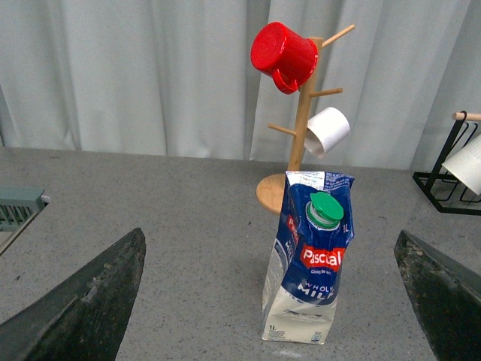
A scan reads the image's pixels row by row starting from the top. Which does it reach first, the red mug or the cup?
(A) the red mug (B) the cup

A

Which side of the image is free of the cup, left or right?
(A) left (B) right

A

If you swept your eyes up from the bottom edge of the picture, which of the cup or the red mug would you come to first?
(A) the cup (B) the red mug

A

